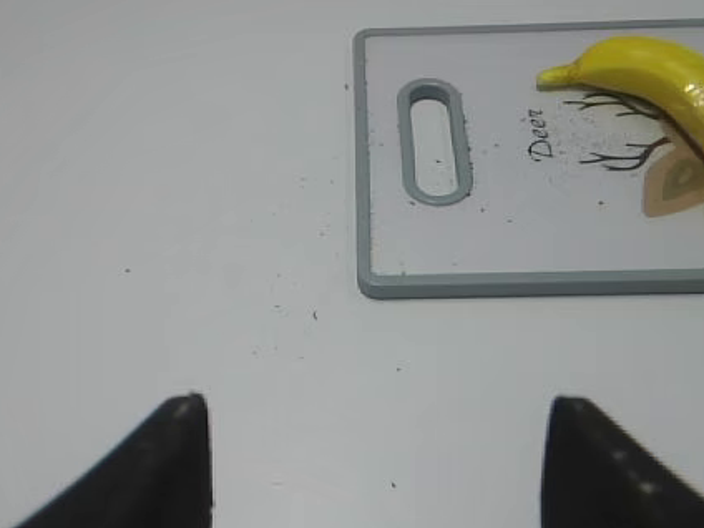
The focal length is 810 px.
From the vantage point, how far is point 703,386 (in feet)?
1.254

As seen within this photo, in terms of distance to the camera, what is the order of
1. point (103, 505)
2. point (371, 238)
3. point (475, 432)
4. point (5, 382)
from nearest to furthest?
point (103, 505) < point (475, 432) < point (5, 382) < point (371, 238)

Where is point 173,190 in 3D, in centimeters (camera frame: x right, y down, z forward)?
(-10.4, -4.3, 47.3)

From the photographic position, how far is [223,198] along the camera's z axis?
468 mm

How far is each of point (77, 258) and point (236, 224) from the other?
0.087 m

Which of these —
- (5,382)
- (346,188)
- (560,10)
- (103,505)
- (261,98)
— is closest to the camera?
(103,505)

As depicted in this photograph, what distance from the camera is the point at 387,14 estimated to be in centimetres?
57.5

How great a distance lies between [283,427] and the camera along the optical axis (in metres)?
0.376

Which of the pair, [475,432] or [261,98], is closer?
[475,432]

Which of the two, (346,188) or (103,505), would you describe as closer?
(103,505)

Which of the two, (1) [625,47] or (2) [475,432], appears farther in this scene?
(1) [625,47]

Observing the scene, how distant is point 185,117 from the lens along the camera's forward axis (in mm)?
514

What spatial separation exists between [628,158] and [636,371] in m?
0.140

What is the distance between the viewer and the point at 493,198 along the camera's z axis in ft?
1.486

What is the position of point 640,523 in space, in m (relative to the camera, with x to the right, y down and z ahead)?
(0.030, 0.027, 0.087)

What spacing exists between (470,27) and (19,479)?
0.391 m

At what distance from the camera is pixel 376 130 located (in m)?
0.493

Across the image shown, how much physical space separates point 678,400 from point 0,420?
31.3cm

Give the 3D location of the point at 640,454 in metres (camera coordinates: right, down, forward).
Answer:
(0.035, 0.023, 0.100)

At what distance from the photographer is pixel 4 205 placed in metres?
0.470

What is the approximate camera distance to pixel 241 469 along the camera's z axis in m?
0.364

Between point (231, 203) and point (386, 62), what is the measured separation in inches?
5.96

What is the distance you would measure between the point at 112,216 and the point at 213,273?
75mm
